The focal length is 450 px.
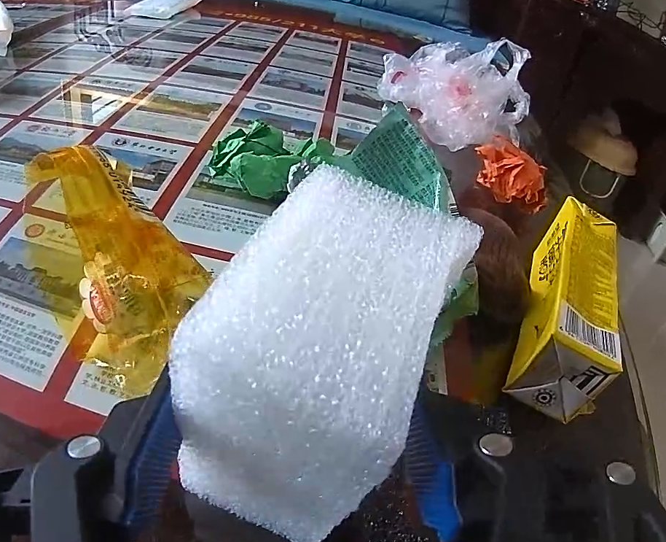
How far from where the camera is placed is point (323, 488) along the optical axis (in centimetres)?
9.4

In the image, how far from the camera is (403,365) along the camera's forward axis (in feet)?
0.291

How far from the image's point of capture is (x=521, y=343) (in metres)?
0.205

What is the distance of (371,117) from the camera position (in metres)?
0.396

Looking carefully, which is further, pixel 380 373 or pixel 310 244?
pixel 310 244

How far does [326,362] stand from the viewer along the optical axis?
0.084 meters

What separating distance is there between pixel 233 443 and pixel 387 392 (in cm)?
3.7

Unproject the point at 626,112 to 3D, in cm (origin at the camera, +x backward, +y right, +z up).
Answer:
(-138.8, 115.3, 58.4)

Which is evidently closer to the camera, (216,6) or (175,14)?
(175,14)

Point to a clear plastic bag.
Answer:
(455, 90)

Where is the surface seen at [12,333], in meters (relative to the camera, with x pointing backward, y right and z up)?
(-0.157, -0.138, -0.029)

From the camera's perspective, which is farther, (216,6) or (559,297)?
(216,6)

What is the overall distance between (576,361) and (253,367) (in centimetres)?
14.1

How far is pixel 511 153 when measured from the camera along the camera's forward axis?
1.006ft

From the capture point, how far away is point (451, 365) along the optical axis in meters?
0.205

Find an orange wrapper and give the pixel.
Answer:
(119,264)

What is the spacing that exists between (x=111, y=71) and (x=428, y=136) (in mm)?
313

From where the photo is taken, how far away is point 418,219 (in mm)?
125

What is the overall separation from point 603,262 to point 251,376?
0.659 feet

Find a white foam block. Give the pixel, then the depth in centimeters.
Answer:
(316, 345), 8.7 centimeters
